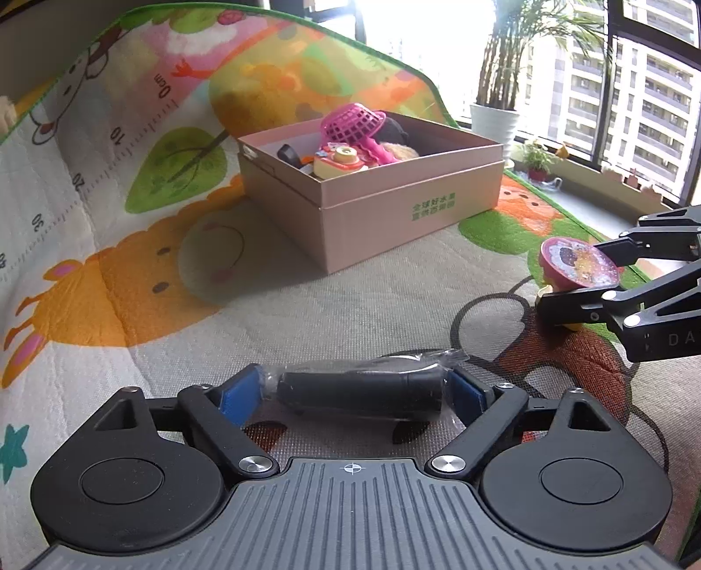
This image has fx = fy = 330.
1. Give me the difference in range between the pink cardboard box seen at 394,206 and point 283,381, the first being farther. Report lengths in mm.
94 mm.
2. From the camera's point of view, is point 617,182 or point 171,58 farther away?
Point 617,182.
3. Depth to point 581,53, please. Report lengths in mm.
1180 mm.
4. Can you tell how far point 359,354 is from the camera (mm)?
177 mm.
